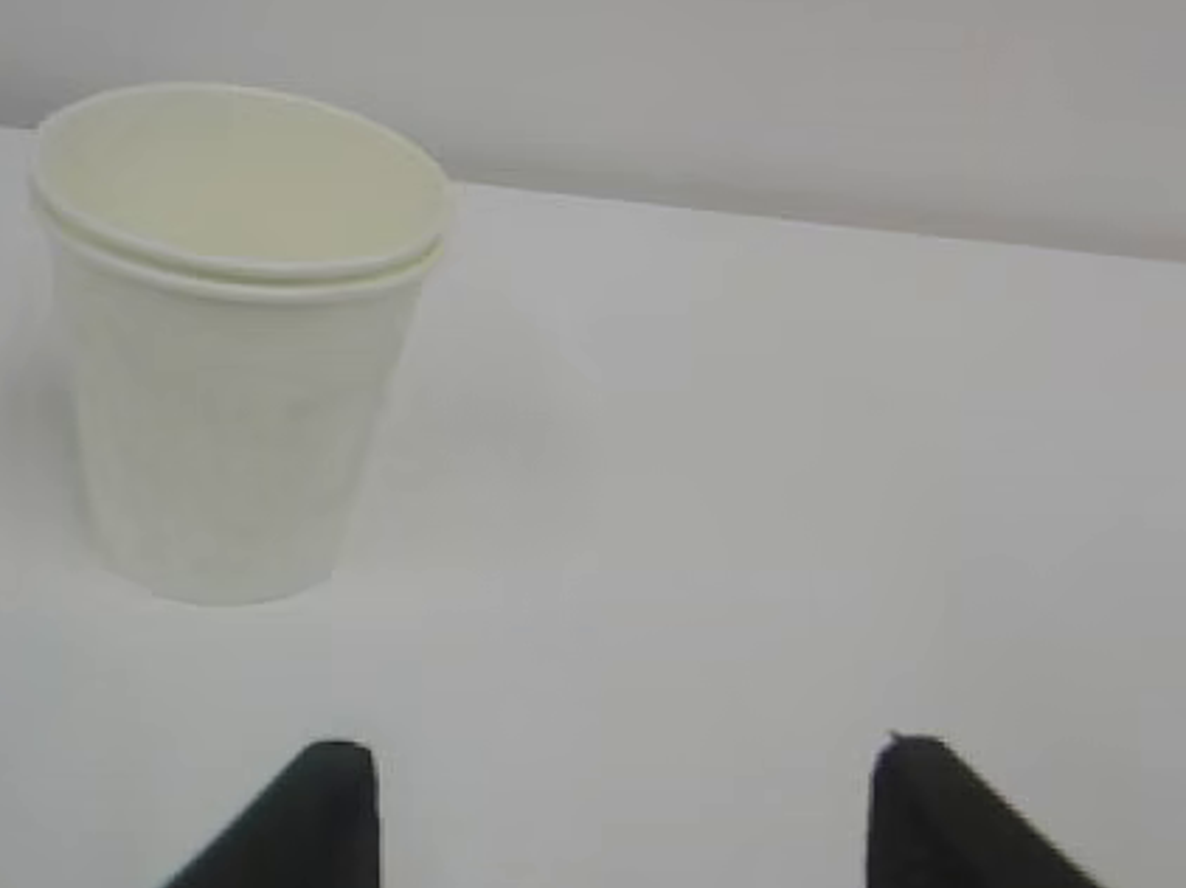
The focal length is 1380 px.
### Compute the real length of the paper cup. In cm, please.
~10.3cm

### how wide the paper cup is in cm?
~6.1cm

